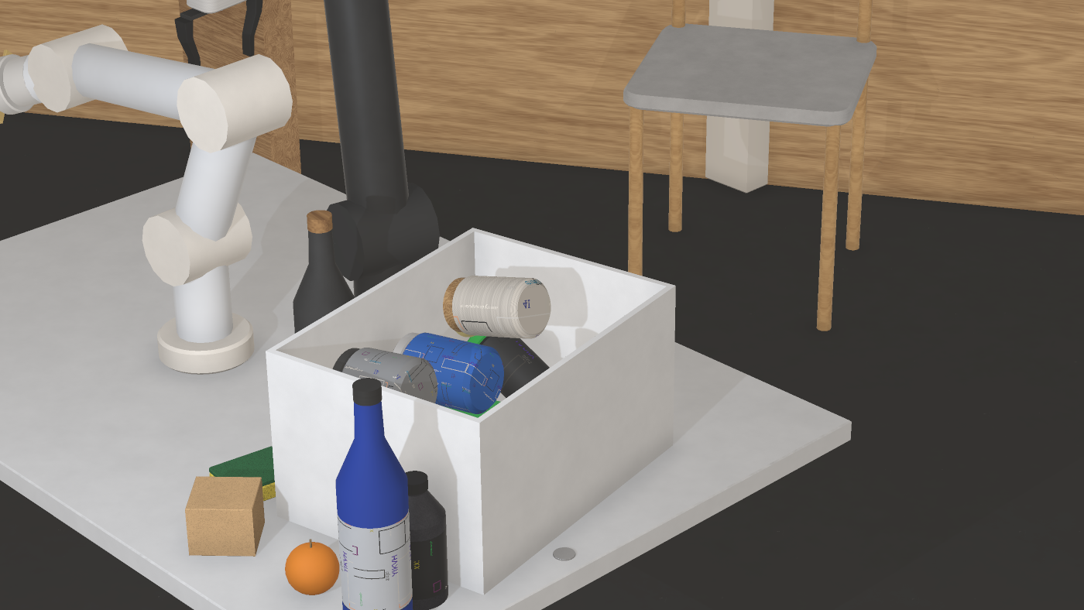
i need the depth for the coin at (564, 553)
In feet, please. Just the number.
8.9
what is distance of the box at (224, 516) to the camera
In feet, please. Just the number.
8.9
Verify: the spot at pixel (557, 443) has smaller depth from the camera than the spot at pixel (1068, 296). (Y/N)
Y.
In this picture, how far from the camera is the jar at (458, 370)? In feet, please. Just the number.
9.1
camera to the spot at pixel (516, 242) distance pls
In feet, please. Just the number.
9.7
Give the depth of the spot at pixel (292, 570) relative to the camera. In feet, please. Just the number.
8.6
Depth estimate for the spot at pixel (1011, 82), please. In feet, please. Just the number.
16.5
Tell me if the spot at pixel (1004, 522) is beyond 8.9 feet from the camera. (Y/N)
Y.
